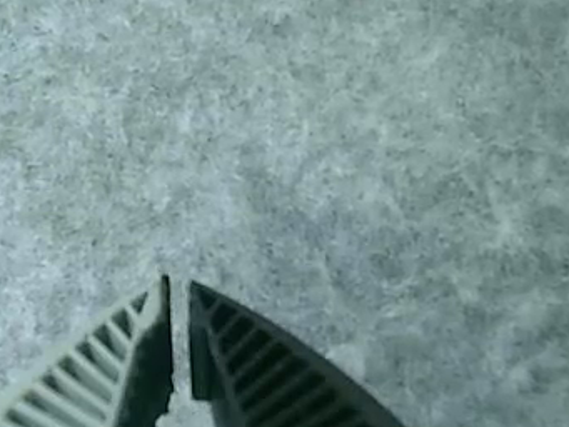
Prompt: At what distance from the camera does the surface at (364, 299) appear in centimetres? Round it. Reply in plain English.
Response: The depth is 17 centimeters.

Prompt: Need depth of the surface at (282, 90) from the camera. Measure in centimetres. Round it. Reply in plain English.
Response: 18 centimeters, roughly.

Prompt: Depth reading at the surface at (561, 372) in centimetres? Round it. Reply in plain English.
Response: Maybe 17 centimeters.

